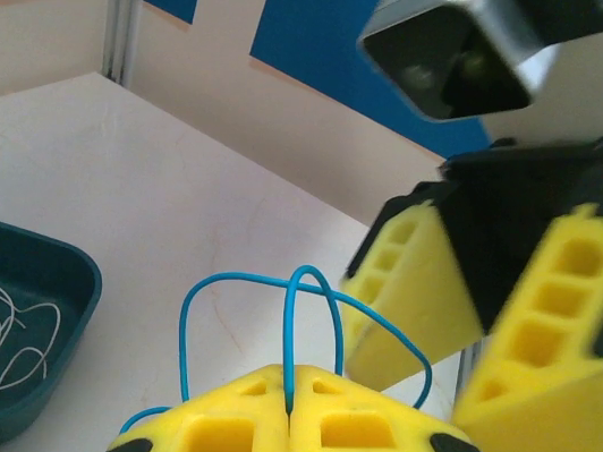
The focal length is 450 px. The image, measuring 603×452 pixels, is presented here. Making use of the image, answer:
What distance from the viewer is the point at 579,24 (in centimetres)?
10.4

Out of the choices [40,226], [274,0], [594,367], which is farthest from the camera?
[274,0]

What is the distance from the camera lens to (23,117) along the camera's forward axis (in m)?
0.58

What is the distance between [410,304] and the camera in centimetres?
14.8

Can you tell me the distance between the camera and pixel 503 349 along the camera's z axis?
0.10 meters

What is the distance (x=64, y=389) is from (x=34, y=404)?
68 millimetres

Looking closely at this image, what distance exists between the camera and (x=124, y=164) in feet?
1.92

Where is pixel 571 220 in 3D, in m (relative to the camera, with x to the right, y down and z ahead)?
(0.067, -0.001, 0.113)

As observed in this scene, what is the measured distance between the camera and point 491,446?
99mm

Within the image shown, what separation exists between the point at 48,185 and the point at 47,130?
11.7 cm

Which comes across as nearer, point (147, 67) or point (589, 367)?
point (589, 367)

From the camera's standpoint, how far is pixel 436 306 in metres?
0.15

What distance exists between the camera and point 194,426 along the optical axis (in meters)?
0.07

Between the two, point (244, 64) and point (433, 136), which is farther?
point (244, 64)

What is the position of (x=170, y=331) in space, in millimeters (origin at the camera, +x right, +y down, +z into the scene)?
(-126, 101, 423)

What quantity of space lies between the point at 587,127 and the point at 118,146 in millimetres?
590

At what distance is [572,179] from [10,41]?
2.306 ft
